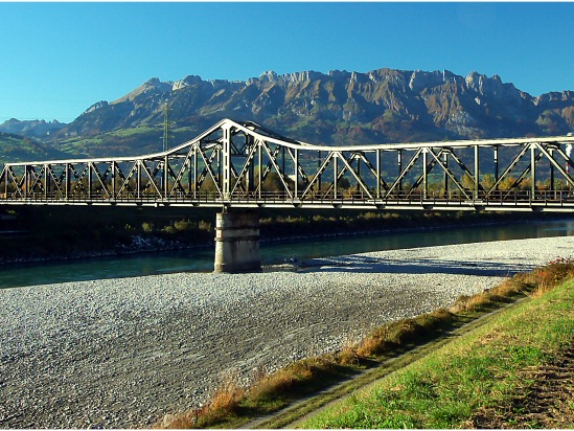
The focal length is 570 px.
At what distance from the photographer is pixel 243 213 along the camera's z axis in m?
54.9

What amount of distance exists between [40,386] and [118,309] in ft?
42.8

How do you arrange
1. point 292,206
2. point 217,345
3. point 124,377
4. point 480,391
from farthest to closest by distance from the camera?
point 292,206, point 217,345, point 124,377, point 480,391

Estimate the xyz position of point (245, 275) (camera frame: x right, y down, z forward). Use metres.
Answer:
(-3.45, 4.95, 46.64)

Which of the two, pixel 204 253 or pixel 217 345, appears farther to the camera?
pixel 204 253

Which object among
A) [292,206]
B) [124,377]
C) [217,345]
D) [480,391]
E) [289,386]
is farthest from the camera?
[292,206]

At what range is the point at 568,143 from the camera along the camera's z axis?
112 ft

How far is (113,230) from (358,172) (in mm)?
42440

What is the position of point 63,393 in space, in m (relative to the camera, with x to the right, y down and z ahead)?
(-6.88, 5.48, 17.39)

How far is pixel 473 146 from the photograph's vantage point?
40002mm

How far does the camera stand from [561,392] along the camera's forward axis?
434 inches

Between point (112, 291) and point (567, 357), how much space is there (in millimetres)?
31159

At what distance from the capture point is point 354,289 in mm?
37741

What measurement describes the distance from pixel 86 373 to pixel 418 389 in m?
12.3

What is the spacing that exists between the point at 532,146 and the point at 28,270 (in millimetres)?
47164

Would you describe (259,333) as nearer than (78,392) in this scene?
No

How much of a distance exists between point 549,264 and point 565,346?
36779 mm

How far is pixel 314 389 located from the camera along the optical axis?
51.6ft

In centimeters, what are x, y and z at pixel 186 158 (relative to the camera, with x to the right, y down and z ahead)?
(-1187, -673, 6688)

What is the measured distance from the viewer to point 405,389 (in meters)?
12.1

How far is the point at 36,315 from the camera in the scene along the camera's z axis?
29.8 metres

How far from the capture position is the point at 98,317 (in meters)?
28.9

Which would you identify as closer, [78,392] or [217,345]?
[78,392]
